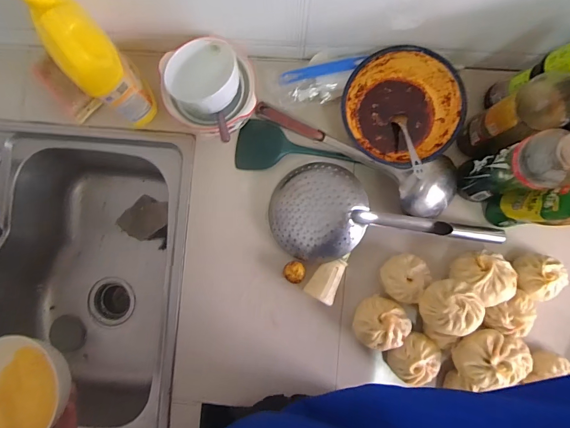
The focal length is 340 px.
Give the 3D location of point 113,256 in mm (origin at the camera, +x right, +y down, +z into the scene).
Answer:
(-409, 100, 778)

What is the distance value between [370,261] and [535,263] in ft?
0.785

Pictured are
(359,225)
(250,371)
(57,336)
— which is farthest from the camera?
(57,336)

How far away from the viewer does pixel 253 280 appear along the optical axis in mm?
588

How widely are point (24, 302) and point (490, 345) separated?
0.877 m

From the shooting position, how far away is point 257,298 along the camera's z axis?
23.03 inches

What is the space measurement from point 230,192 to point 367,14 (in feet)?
1.260

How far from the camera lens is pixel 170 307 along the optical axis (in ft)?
1.915

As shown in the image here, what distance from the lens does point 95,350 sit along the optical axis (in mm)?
781

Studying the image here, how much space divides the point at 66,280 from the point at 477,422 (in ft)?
2.718

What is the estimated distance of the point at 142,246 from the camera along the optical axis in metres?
0.784

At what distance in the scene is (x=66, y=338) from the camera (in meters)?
0.751

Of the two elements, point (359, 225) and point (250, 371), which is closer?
point (359, 225)

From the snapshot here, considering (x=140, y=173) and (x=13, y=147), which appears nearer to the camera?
(x=13, y=147)

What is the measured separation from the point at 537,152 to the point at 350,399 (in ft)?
1.193

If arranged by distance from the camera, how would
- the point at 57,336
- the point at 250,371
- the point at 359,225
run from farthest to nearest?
the point at 57,336 → the point at 250,371 → the point at 359,225

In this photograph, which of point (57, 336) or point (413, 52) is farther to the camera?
point (57, 336)

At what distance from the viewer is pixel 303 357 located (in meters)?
0.578

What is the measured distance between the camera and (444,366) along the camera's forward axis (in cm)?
56.9

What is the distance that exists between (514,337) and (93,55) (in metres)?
0.702

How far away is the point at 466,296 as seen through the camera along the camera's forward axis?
0.496m

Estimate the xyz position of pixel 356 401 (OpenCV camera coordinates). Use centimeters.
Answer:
(7.8, 21.0, 38.2)

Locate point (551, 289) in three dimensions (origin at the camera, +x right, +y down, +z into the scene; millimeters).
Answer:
(396, 114, 541)
